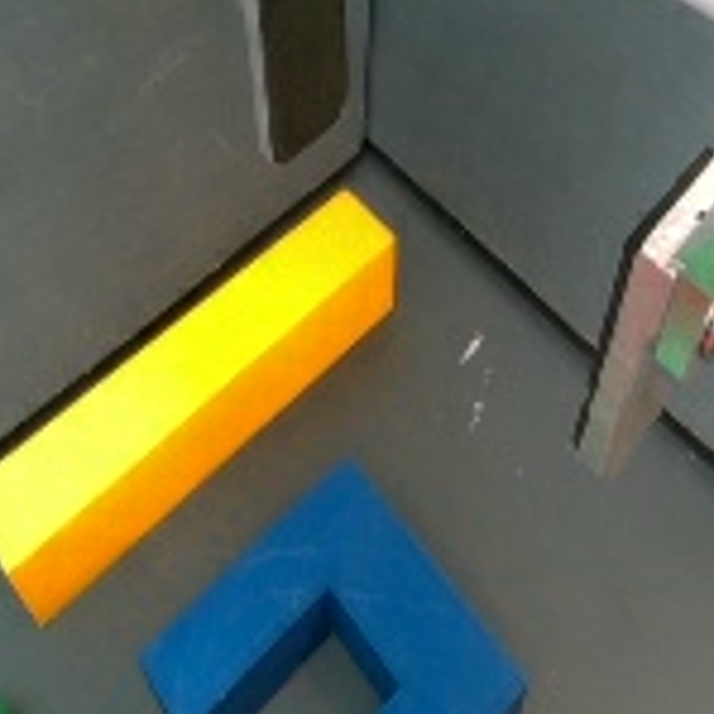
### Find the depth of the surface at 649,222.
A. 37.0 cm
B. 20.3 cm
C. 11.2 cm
C

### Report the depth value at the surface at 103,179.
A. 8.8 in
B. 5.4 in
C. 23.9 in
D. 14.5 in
D

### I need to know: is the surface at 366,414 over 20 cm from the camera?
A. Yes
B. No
A

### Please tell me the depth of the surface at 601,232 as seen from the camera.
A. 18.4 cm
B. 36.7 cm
B

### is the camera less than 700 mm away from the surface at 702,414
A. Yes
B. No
A

